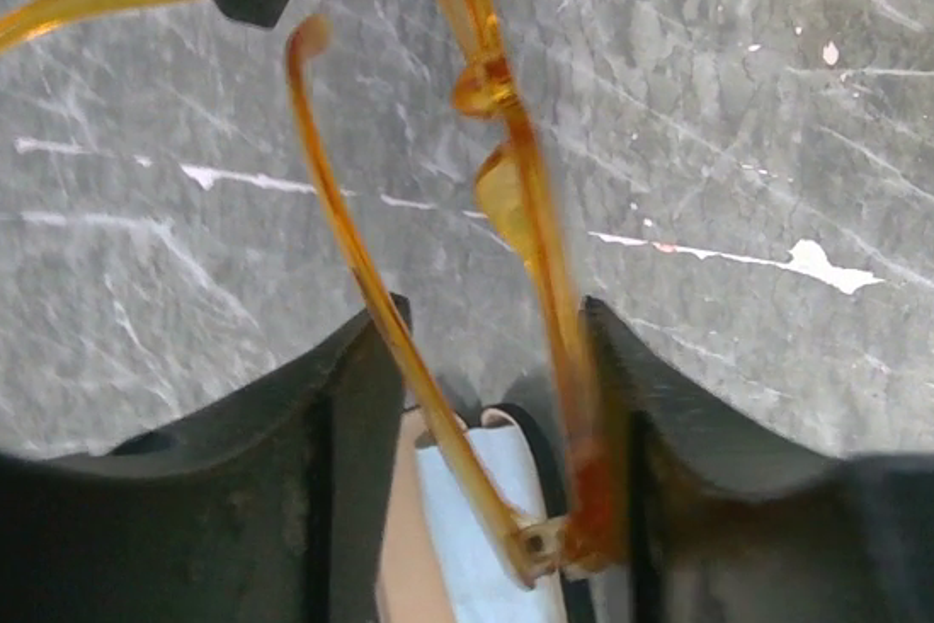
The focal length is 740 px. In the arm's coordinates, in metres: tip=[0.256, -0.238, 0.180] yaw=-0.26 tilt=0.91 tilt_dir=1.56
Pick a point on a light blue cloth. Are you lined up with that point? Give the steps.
Light blue cloth: at (461, 542)
Spot straight below the gripper: (628, 257)
Offset right in the image ≈ -0.069 m
Offset up in the image ≈ -0.128 m
Image right, in the arm's axes = (cos(yaw), sin(yaw)) = (cos(-0.26), sin(-0.26)) = (0.966, -0.257)
Image up, in the arm's axes = (-sin(yaw), cos(yaw)) = (0.257, 0.966)
Move = offset right * image right + offset up * image up = -0.069 * (0.966, -0.257) + (-0.128) * (0.257, 0.966) = (-0.100, -0.106) m
Target = tip + move = (0.256, -0.238) + (-0.100, -0.106) = (0.156, -0.344) m
Length of the move = sqrt((-0.100)^2 + (-0.106)^2) = 0.146 m
Lined up (within 0.02 m)? 0.146 >= 0.02, so no
